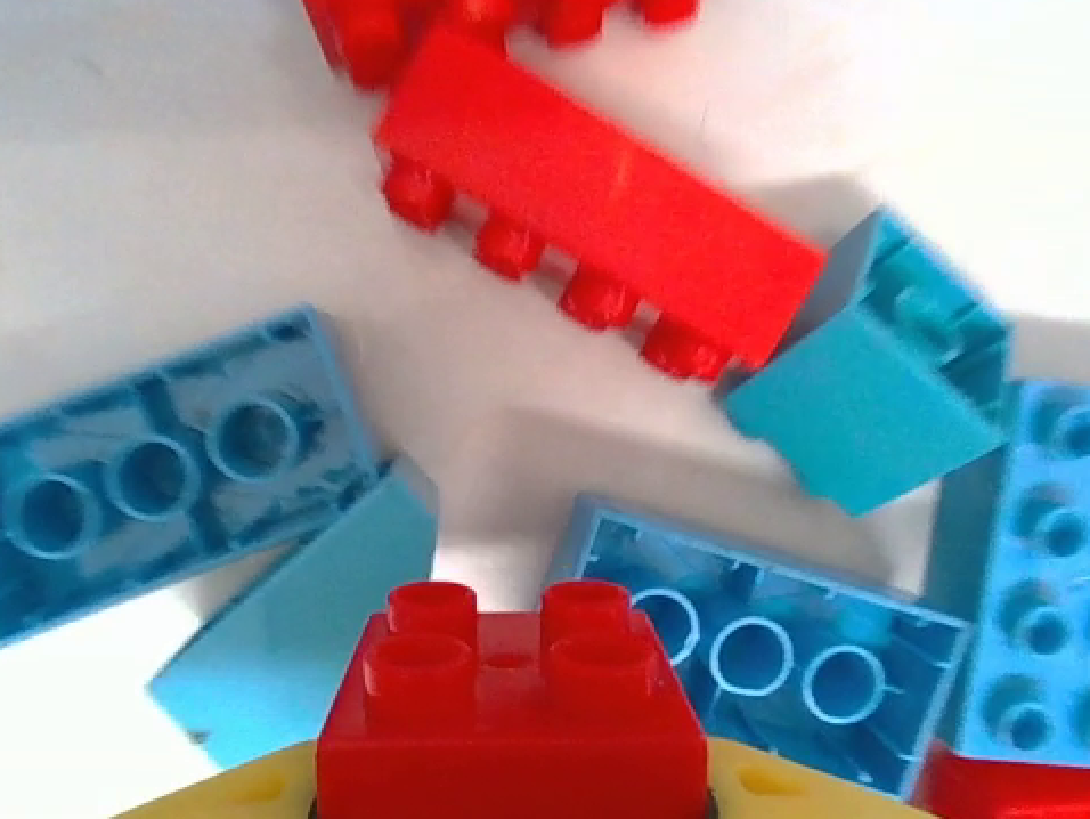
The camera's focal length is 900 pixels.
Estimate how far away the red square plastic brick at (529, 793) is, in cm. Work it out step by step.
True span ≈ 3.1 cm
Endpoints: (315, 793), (712, 793)
Apparent span = 712 − 315 = 397 px
Depth = focal length × true span ÷ apparent span = 900 × 3.1 ÷ 397 = 7.0 cm
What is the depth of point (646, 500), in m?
0.161
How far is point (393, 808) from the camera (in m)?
0.069
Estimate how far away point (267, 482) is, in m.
0.134
